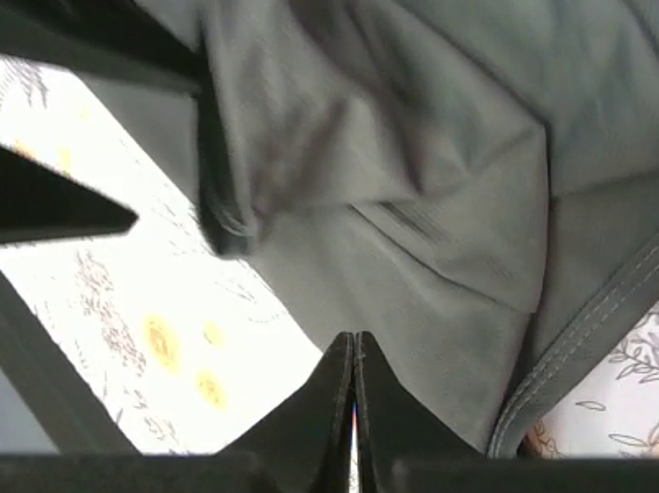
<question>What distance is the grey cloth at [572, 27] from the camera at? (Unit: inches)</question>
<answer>6.0</answer>
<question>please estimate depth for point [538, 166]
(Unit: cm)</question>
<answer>16.6</answer>
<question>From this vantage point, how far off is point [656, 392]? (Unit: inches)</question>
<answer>6.7</answer>
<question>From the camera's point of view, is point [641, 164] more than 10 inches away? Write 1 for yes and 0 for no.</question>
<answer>0</answer>
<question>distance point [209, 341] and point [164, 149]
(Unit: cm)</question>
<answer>9.5</answer>
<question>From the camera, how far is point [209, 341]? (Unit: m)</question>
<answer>0.319</answer>
